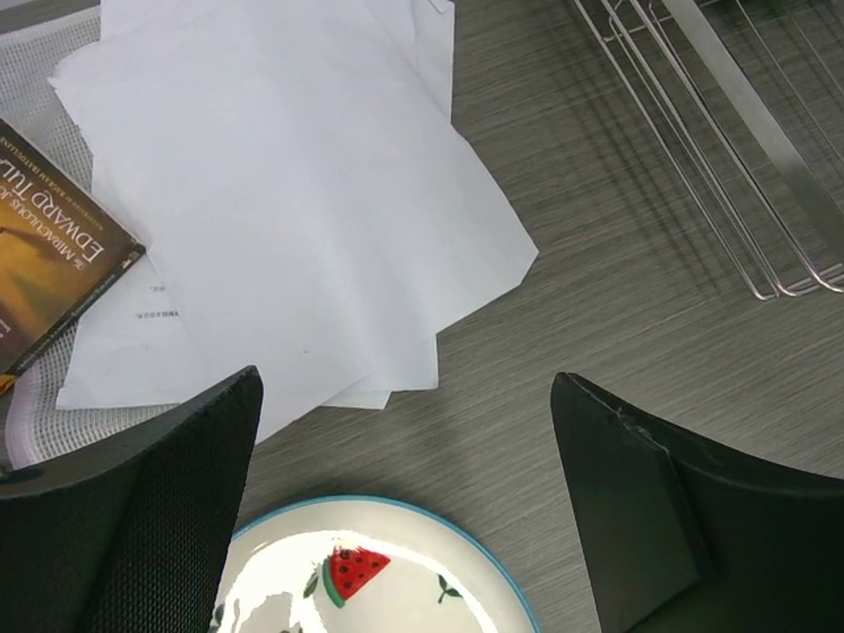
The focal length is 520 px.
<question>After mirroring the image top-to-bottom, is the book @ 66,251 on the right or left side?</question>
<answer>Left</answer>
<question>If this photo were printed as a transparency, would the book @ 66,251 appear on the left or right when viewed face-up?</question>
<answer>Left</answer>
